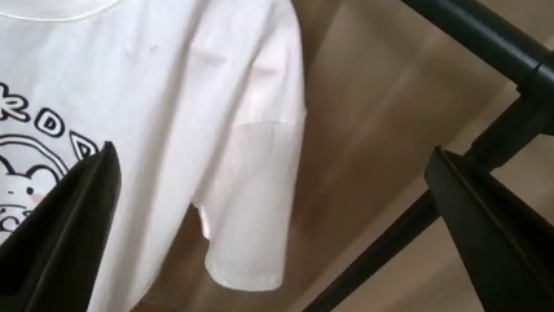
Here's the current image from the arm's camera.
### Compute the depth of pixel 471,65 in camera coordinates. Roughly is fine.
43 cm, roughly.

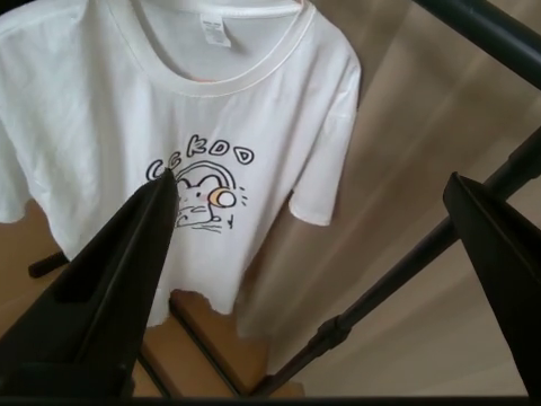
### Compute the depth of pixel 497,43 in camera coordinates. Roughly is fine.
20 cm, roughly.

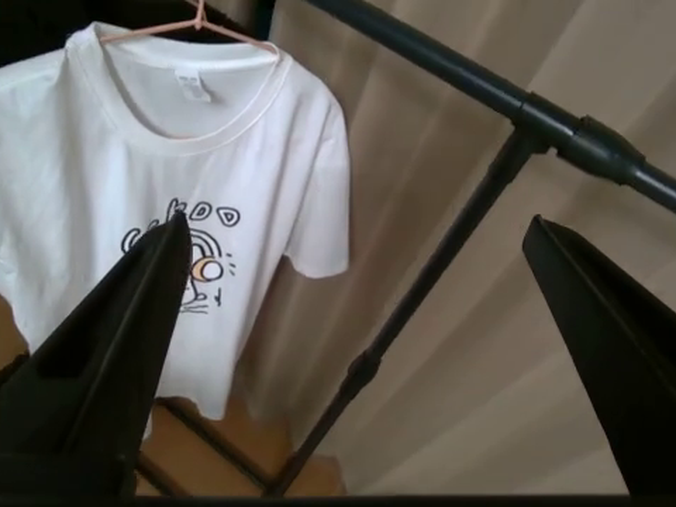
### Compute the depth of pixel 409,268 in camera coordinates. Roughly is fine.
72 cm, roughly.

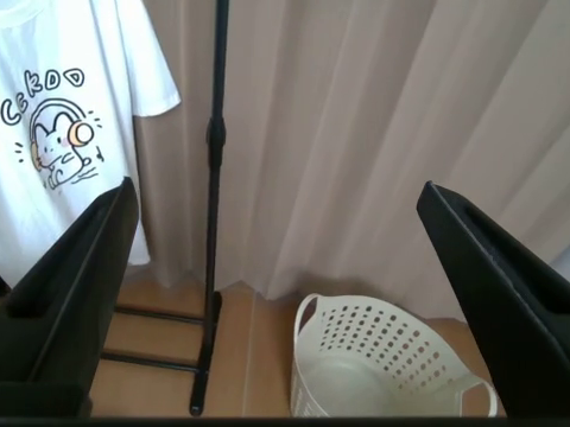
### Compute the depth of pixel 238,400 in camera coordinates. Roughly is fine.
109 cm, roughly.

